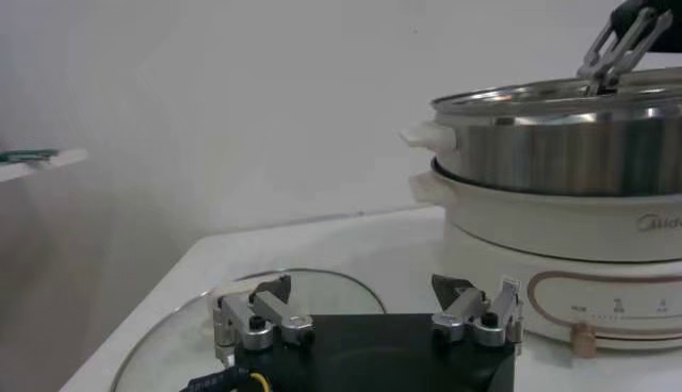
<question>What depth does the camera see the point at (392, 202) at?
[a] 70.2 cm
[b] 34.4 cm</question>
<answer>a</answer>
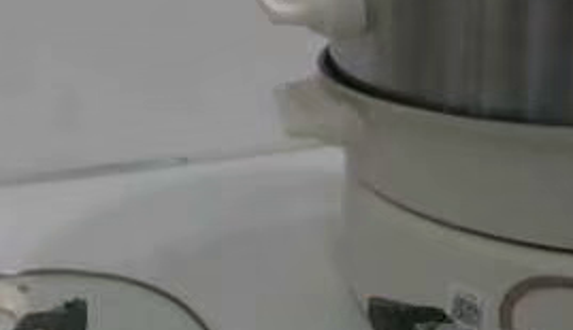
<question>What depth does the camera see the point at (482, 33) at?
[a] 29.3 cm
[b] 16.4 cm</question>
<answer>a</answer>
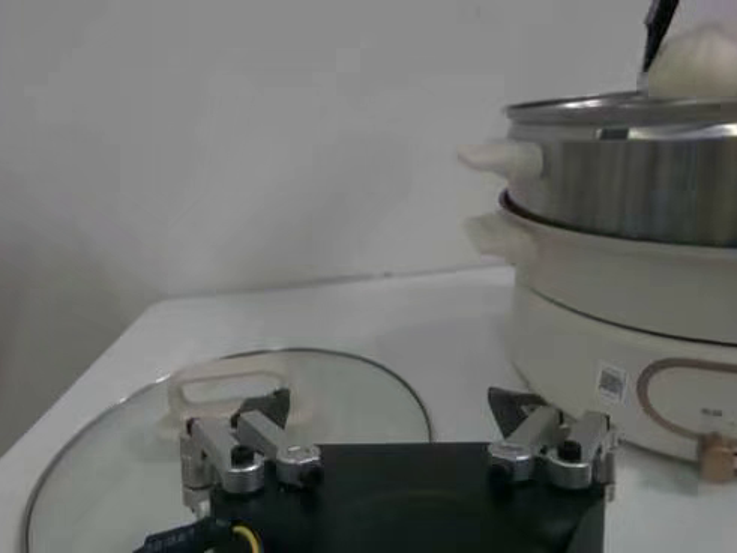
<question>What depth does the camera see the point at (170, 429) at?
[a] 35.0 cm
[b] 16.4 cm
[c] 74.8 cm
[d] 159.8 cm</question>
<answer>a</answer>
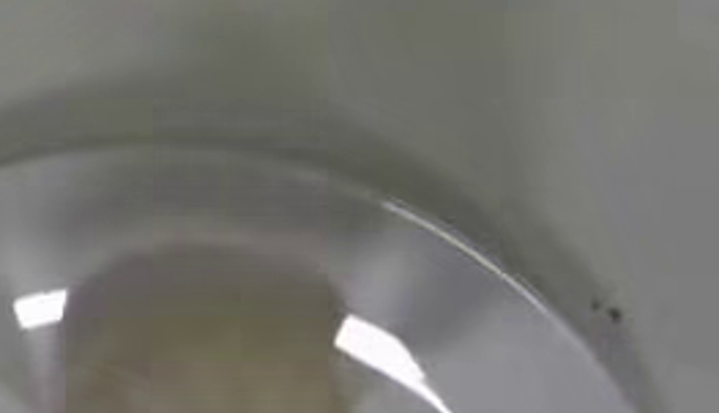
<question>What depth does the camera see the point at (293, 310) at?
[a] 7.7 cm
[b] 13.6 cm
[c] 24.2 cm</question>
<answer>c</answer>
